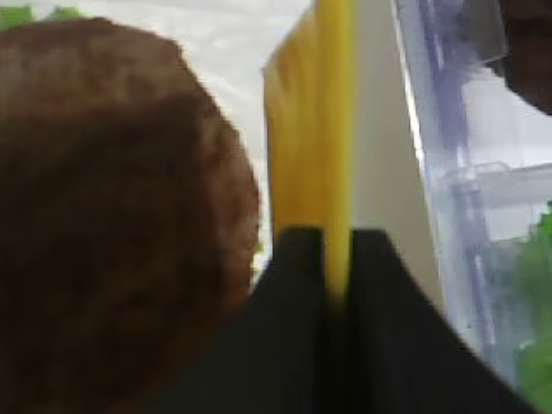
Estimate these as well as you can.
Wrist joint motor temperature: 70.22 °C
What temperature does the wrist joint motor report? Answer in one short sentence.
The wrist joint motor reports 70.22 °C.
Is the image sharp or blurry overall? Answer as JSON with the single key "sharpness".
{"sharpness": "blurry"}
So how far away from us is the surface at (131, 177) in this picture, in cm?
18.2 cm
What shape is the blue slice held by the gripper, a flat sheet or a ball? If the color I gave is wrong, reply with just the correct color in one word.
Yellow
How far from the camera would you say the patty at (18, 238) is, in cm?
16.3 cm
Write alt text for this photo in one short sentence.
A dark gripper holds a thin yellow slice beside a round brown patty, with clear plastic containers to the right.
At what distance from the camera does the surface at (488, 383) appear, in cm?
8.0 cm
